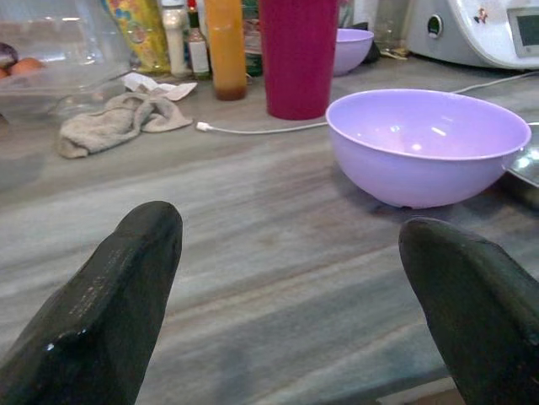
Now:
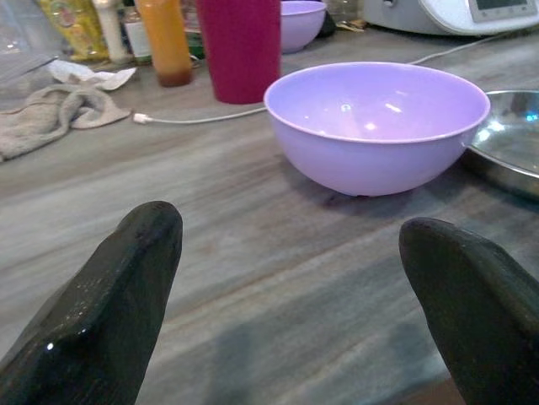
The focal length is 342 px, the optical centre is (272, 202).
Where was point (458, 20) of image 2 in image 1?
[501, 54]
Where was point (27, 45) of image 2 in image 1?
[102, 58]
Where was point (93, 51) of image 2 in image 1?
[157, 65]
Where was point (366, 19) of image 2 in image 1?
[410, 49]
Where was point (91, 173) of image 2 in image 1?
[162, 170]
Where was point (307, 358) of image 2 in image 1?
[359, 333]
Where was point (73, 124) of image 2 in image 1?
[144, 128]
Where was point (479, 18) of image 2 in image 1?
[523, 53]
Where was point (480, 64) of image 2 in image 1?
[522, 97]
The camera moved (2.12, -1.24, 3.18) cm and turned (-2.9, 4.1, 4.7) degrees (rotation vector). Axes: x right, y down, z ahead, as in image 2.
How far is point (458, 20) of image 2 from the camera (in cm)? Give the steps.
Match in image 1: (501, 54)
Lens distortion: small
With the camera's turn undone = (501, 54) rotated by (2.9, -4.1, -4.7) degrees = (459, 23)
Parallax in y = 23 - 20 = 3 px, too small to triangulate
Estimated depth: about 50.3 cm
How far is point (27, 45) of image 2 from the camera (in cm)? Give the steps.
Match in image 1: (102, 58)
Lens distortion: small
With the camera's turn undone = (102, 58) rotated by (2.9, -4.1, -4.7) degrees = (53, 47)
Parallax in x = 53 - 27 = 26 px
Pixels from centre = 53 - 272 = -219 px
Depth = (focal length * move right - pixels from centre * move ahead) / parallax = (342 * 2.12 - (-219) * 3.18) / 26 = (725.04 - (-696.42)) / 26 = 1421.46 / 26 = 54.7 cm
